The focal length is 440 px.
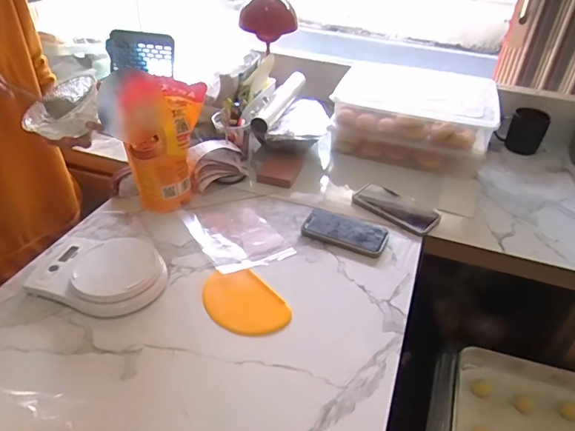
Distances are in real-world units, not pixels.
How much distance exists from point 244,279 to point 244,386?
0.189m

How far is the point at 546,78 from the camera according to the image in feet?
6.940

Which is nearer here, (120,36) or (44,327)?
(44,327)

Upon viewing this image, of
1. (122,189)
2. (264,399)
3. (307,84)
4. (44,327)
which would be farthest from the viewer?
(307,84)

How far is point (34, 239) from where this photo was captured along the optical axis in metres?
0.844

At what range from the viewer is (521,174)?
99.7cm

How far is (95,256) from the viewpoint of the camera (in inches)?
26.89

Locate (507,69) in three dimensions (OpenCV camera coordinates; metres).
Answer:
(1.084, -0.718, 2.150)

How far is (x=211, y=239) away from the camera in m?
0.797

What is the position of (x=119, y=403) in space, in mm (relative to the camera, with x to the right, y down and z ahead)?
(-204, 229, 545)

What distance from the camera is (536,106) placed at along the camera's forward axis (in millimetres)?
1058

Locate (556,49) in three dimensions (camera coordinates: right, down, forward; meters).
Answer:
(1.199, -0.740, 1.934)

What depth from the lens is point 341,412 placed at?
0.548 metres

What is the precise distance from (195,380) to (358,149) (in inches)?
26.29

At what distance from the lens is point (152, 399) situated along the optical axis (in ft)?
1.806

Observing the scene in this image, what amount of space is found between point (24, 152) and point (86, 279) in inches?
11.65

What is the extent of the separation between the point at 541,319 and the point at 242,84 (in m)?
0.826

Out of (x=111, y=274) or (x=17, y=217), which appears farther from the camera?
(x=17, y=217)

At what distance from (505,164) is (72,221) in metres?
0.971

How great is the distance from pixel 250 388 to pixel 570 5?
6.801 feet

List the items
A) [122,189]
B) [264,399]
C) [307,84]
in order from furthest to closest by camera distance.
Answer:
[307,84] > [122,189] > [264,399]

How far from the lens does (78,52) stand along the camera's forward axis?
53.10 inches

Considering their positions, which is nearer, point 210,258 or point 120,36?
point 210,258
